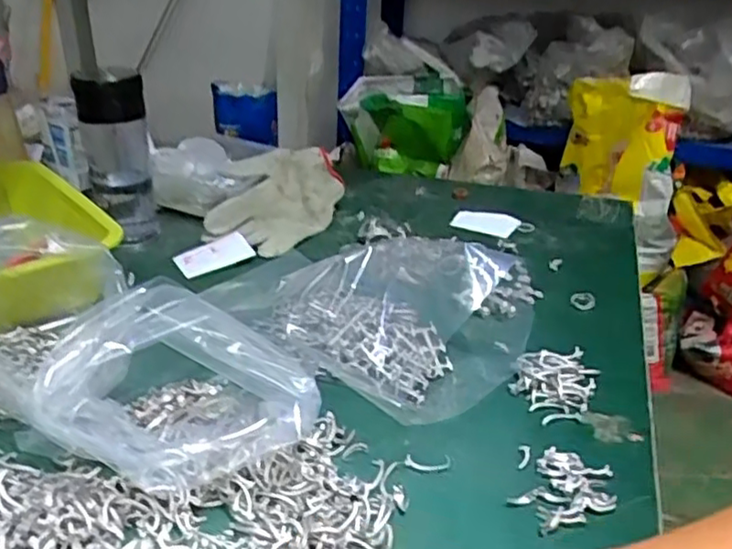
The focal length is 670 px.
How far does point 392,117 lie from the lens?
166.9cm

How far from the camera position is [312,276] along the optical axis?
1.943 feet

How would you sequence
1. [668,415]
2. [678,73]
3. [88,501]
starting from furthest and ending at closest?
[668,415] > [678,73] > [88,501]

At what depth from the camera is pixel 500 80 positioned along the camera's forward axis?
1.839 m

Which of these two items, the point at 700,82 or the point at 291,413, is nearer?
the point at 291,413

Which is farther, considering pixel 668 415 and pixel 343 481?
pixel 668 415

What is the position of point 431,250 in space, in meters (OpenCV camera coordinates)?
(0.069, -0.026, 0.705)

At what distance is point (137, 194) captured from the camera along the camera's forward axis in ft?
2.350

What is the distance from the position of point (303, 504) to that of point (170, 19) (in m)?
2.227

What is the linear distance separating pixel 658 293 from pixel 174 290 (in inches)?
63.16

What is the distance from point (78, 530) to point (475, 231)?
545 millimetres

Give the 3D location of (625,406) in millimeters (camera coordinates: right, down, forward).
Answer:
(198, 101, 511)

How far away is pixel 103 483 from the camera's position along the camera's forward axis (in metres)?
0.422

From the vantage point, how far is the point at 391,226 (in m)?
0.786

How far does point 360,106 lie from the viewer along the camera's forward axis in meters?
1.692

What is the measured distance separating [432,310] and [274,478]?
247mm

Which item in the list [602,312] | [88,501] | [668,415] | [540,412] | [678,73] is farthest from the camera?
[668,415]

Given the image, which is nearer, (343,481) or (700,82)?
(343,481)

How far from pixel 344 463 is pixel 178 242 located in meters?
0.403

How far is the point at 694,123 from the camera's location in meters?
1.721

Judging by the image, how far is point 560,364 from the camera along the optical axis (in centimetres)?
54.2

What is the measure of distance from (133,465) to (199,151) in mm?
528

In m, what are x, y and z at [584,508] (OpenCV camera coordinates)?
(0.138, 0.148, 0.423)
